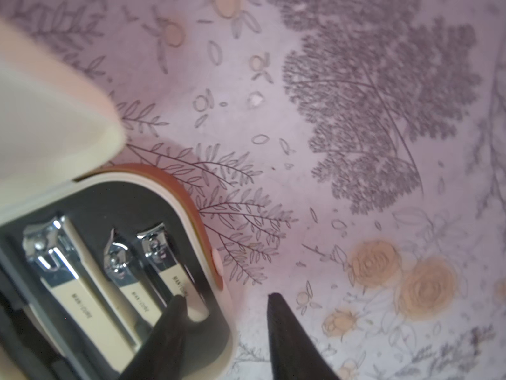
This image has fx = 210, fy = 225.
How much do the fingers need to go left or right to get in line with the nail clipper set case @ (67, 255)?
Something like 2.7 inches left.
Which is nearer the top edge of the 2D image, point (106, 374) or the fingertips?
The fingertips are closer to the top edge than point (106, 374).
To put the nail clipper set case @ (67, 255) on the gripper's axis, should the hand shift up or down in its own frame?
You'd move up.
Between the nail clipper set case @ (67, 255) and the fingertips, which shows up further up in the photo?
The nail clipper set case @ (67, 255) is further up in the photo.
